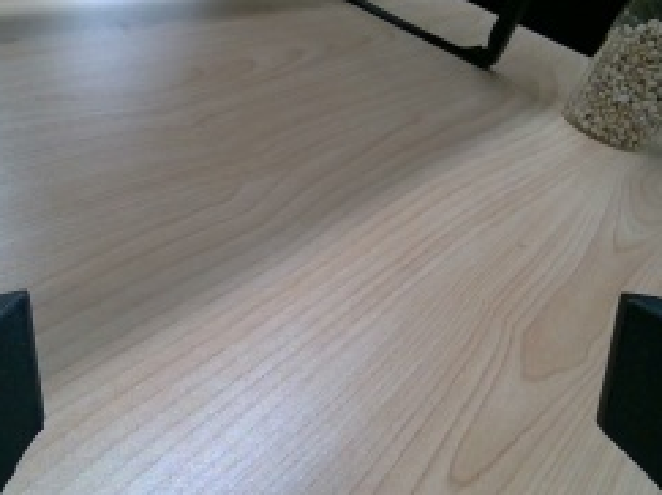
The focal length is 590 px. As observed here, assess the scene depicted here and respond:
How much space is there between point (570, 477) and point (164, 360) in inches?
5.56

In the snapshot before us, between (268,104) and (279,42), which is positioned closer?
(268,104)

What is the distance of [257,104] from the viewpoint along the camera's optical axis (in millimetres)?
357

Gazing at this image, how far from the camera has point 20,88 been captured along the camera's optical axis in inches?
11.54

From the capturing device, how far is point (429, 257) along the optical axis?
0.284 meters

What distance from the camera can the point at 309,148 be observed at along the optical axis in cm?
33.3

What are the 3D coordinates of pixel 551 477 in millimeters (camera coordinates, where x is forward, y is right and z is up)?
(201, 73, -77)

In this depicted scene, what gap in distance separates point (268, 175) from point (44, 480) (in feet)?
0.611

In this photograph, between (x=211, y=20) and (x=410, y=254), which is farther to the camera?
(x=211, y=20)

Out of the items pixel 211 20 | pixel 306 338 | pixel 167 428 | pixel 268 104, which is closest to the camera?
pixel 167 428

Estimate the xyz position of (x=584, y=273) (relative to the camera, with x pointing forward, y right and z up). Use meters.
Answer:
(0.315, 0.127, -0.014)

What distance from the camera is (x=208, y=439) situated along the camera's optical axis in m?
0.171

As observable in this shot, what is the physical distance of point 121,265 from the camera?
21.6 cm

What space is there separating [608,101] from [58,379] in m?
0.428

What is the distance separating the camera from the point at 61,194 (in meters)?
0.237

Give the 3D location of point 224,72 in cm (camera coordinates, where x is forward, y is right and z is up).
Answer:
(38.1, -6.9, 11.3)

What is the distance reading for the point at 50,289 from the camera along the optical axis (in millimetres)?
196

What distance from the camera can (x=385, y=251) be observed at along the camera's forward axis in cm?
27.6

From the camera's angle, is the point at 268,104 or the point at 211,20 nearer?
the point at 268,104

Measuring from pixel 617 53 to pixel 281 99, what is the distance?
0.247 meters

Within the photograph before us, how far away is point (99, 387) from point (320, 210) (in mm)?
145

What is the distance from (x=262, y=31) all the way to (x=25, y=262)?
31.9 centimetres

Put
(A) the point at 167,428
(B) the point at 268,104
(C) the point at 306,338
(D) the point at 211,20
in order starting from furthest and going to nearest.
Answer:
(D) the point at 211,20 → (B) the point at 268,104 → (C) the point at 306,338 → (A) the point at 167,428
